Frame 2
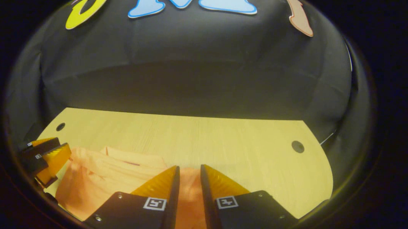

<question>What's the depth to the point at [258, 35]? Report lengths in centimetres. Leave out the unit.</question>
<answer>23.1</answer>
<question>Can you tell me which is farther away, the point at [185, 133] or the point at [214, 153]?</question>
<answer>point at [185, 133]</answer>
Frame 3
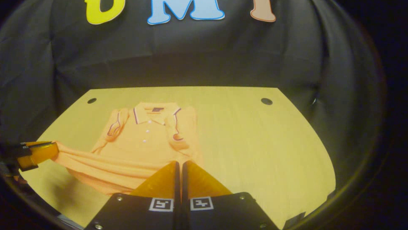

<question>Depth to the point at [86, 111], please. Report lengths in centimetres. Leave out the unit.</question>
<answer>42.5</answer>
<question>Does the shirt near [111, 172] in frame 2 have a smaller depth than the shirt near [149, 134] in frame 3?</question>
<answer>yep</answer>
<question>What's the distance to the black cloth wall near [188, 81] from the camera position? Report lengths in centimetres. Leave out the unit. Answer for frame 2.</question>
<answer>30.9</answer>
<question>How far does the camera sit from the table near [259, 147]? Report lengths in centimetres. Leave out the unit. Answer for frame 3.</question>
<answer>35.6</answer>
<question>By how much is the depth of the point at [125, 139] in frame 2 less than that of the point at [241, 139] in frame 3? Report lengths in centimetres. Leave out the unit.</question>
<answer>12.3</answer>
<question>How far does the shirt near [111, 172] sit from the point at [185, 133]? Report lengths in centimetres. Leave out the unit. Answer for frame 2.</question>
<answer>21.0</answer>
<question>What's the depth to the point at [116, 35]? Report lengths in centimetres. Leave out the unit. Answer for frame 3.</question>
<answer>44.1</answer>
